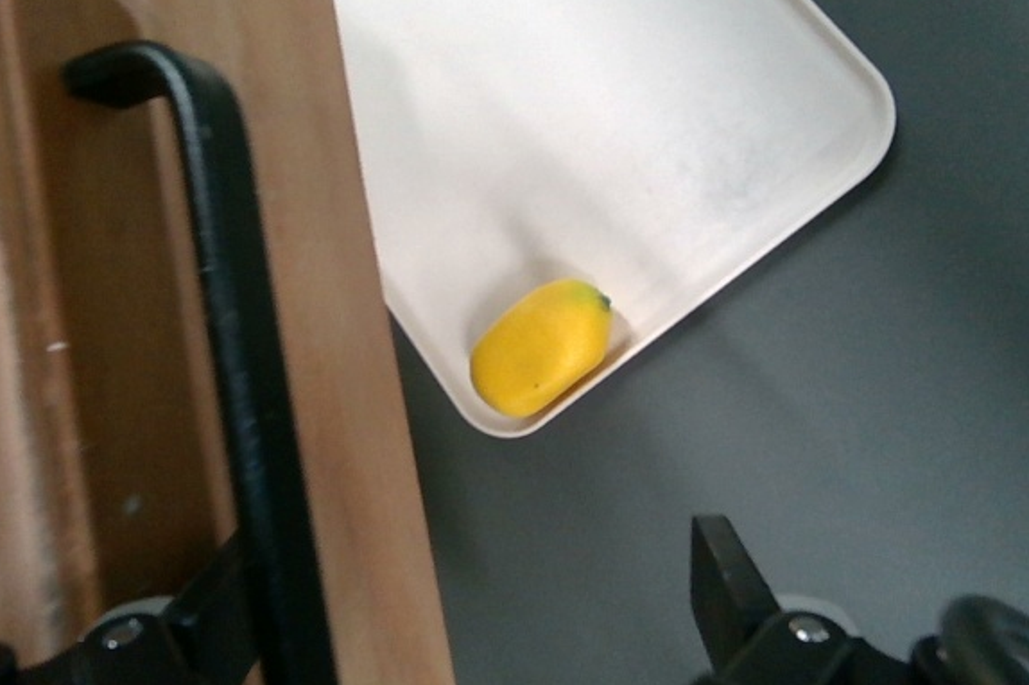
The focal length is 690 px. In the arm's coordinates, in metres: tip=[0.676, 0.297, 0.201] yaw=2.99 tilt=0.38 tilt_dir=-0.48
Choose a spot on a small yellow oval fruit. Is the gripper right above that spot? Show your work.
Small yellow oval fruit: pixel (542, 345)
Spot straight below the gripper: (657, 388)
Error right in the image ~ -0.045 m
Error up in the image ~ 0.025 m
Image right, in the arm's axes = (cos(yaw), sin(yaw)) = (cos(2.99), sin(2.99)) = (-0.989, 0.151)
Image up, in the arm's axes = (-sin(yaw), cos(yaw)) = (-0.151, -0.989)
Move = error right * image right + error up * image up = -0.045 * (-0.989, 0.151) + 0.025 * (-0.151, -0.989) = (0.041, -0.032) m
New position = tip + move = (0.676, 0.297) + (0.041, -0.032) = (0.717, 0.265) m
Distance to move = sqrt(0.041**2 + (-0.032)**2) = 0.052 m
Lined up (within 0.02 m)? 0.052 >= 0.02, so no
